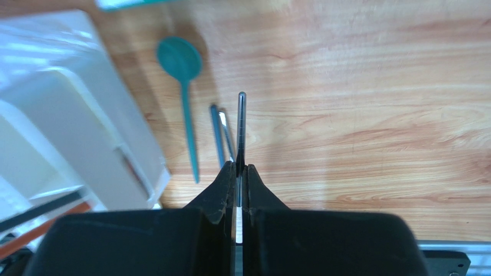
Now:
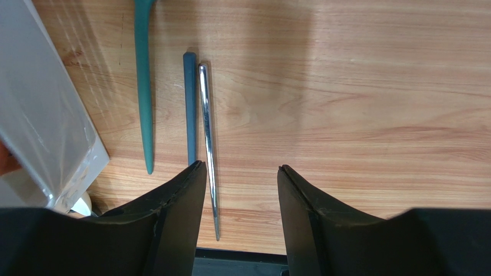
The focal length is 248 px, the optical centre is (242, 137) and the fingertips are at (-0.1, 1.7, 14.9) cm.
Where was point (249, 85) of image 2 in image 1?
[251, 119]
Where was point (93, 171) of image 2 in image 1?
[163, 183]
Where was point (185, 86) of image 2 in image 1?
[213, 124]
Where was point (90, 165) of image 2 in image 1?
[162, 179]
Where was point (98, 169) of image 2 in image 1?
[165, 183]
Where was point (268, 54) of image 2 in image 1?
[259, 99]
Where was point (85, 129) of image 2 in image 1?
[159, 157]
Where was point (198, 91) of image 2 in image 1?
[220, 126]
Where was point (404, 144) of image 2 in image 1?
[364, 143]
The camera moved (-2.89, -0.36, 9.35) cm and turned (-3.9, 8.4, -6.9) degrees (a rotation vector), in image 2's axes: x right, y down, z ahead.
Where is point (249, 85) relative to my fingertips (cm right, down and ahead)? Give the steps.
Same point in image 1: (251, 119)
Lens distortion: small
Without the rotation = (251, 119) rotated by (3.9, -8.4, 6.9) degrees = (218, 101)
Disparity in x = 218 - 249 = -31 px
Pixels from centre = 218 - 242 = -24 px
Depth = (focal length · move right - pixels from centre · move ahead) / disparity = (248 · (-2.89) - (-24) · 9.35) / (-31) = (-716.72 - (-224.4)) / (-31) = -492.32 / (-31) = 15.9 cm
Right of the camera = (x - centre x) · depth / focal length = (249 - 242) · 15.9 / 248 = 0.4 cm
Down from the camera = (y - centre y) · depth / focal length = (85 - 137) · 15.9 / 248 = -3.3 cm
From the fingertips = (right, down, depth) - fingertips = (0.4, -3.3, 15.9) - (-0.1, 1.7, 14.9) = (0.5, -5.0, 1.0) cm
Is that point where the fingertips would close? no
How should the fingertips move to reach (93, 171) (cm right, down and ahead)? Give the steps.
Same point in image 1: (163, 183)
Lens distortion: small, but the point shifts too little to triangulate reliably
Depth by eye ≈ 18.4 cm
Right of the camera ≈ -11.2 cm
Down from the camera ≈ 2.6 cm
From the fingertips = (right, down, depth) - fingertips = (-11.2, 2.6, 18.4) - (-0.1, 1.7, 14.9) = (-11.1, 0.9, 3.5) cm
Is that point where the fingertips would close? no
